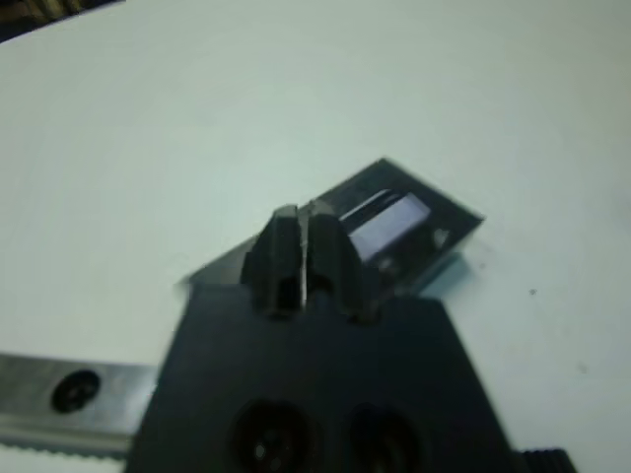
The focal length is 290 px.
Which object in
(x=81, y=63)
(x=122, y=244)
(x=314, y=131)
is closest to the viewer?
(x=122, y=244)

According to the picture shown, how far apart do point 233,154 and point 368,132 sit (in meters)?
0.088

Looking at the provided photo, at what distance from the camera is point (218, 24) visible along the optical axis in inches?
10.73

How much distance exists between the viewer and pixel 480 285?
13.3 cm

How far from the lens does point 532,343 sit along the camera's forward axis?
119mm

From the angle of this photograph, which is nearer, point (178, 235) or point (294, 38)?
point (178, 235)

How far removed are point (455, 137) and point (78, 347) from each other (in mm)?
231

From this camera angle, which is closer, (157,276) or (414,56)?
(157,276)

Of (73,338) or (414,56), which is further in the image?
(414,56)

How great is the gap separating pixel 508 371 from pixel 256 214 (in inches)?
5.22

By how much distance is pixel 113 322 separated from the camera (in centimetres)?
13.0

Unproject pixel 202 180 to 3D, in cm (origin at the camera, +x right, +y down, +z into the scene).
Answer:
(-5.9, -3.4, 17.3)

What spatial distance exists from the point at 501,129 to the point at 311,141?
0.121 metres

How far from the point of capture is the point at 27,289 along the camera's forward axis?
14.1 centimetres

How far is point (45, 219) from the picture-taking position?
163 mm

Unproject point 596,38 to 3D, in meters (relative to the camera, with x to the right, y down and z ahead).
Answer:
(0.264, -0.178, 0.242)

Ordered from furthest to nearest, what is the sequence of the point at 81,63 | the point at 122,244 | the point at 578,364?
the point at 81,63, the point at 122,244, the point at 578,364

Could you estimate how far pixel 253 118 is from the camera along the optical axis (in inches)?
7.87

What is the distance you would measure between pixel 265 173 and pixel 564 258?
0.160 metres

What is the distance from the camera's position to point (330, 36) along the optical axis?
251 millimetres

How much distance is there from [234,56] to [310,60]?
6.6 centimetres

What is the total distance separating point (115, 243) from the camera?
0.153 meters

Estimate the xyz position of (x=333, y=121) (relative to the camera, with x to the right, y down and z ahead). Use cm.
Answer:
(2.2, -7.8, 19.4)
